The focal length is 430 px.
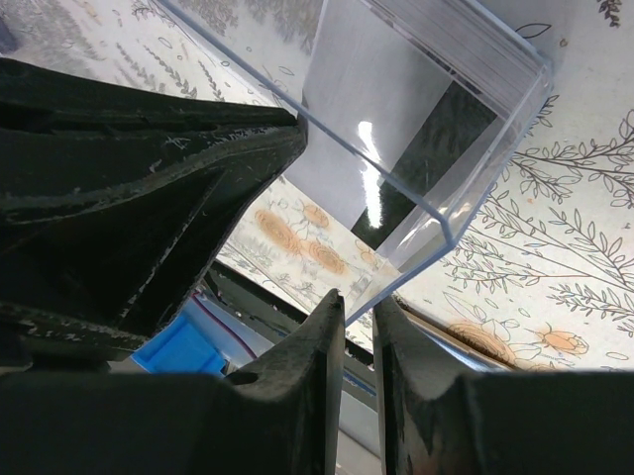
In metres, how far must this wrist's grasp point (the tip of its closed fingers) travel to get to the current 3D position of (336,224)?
0.091

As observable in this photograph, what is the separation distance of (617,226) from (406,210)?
0.066m

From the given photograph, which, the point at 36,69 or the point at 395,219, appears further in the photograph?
the point at 395,219

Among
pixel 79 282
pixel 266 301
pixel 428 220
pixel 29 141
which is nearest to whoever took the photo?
pixel 29 141

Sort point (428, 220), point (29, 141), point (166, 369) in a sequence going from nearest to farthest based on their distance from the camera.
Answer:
point (29, 141) < point (428, 220) < point (166, 369)

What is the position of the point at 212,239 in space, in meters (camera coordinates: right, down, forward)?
(-0.032, 0.001, 0.136)

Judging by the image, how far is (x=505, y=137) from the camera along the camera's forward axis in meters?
0.104

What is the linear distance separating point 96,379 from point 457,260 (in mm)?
172

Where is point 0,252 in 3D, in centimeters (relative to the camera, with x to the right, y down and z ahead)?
(-5.3, 0.3, 7.7)

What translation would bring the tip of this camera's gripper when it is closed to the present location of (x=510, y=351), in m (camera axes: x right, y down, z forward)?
(0.086, 0.040, 0.065)

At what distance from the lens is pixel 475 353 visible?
23.0 centimetres

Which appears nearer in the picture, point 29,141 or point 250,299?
point 29,141

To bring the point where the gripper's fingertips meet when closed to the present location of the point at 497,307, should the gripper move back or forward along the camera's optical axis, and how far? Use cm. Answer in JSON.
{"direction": "forward", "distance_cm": 4.5}

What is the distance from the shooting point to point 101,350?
0.369ft

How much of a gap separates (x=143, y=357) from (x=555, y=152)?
0.823 m

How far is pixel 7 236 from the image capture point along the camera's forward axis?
0.250 feet

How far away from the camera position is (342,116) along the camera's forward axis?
0.131 metres

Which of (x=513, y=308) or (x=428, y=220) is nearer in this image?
(x=428, y=220)

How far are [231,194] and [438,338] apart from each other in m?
0.165

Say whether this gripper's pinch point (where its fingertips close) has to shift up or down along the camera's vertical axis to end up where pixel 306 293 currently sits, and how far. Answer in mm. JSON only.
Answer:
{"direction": "down", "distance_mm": 25}

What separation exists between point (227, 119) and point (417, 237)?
0.073 metres

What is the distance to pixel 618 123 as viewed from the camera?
0.337ft

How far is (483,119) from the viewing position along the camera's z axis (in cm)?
10.5

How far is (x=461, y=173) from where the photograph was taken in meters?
0.115

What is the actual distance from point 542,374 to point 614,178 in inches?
4.27

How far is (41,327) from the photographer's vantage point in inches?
3.43

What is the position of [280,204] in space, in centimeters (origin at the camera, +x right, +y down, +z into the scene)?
(-2.1, -2.0, 26.1)
